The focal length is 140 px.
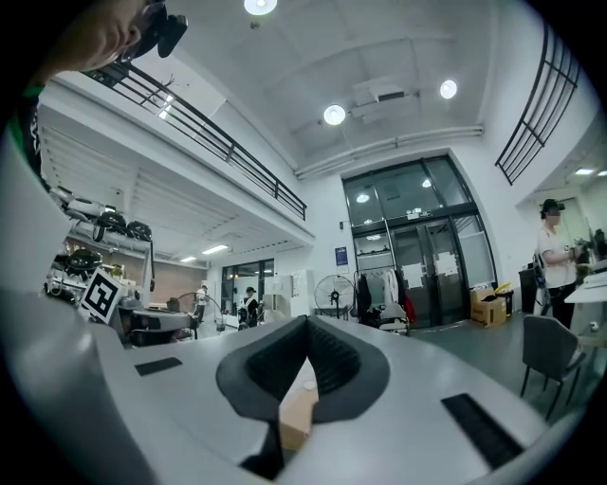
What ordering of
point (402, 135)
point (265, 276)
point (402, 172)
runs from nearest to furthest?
point (402, 135) < point (402, 172) < point (265, 276)

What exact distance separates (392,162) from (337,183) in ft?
6.025

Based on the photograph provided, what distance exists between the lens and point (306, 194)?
459.1cm

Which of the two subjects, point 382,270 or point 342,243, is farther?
point 342,243

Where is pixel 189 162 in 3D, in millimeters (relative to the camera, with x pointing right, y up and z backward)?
(-1452, 1033, -1321)

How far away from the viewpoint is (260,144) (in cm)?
317.4

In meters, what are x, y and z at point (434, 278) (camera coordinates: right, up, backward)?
(3.010, -0.774, -2.689)

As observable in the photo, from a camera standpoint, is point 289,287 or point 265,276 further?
point 265,276

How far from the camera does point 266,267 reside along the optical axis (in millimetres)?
4899

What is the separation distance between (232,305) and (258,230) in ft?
12.401

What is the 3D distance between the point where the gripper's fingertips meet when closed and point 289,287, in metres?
3.652

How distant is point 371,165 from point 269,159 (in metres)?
2.971

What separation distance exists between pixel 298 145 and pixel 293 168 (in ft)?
2.912

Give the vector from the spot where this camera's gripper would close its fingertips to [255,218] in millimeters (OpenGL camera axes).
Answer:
(-883, 534, -2264)

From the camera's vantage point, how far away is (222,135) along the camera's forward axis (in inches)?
78.16

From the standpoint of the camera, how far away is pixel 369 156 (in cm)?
382.2

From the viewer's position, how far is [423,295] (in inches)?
108.05

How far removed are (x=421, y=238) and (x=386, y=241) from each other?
0.905 metres

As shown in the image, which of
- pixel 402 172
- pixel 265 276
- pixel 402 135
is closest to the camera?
pixel 402 135

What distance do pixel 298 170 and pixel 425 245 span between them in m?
4.407

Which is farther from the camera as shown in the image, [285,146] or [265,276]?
[265,276]

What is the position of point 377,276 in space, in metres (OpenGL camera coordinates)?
(1.662, -0.706, -3.149)

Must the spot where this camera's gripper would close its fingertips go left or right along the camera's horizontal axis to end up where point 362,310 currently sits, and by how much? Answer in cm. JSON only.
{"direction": "right", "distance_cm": 126.7}

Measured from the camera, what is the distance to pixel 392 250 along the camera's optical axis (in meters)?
3.278

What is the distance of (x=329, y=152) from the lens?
4.466m

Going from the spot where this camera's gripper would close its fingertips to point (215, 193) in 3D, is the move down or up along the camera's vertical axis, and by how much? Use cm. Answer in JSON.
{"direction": "up", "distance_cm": 74.5}

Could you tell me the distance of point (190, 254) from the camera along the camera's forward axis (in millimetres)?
4036
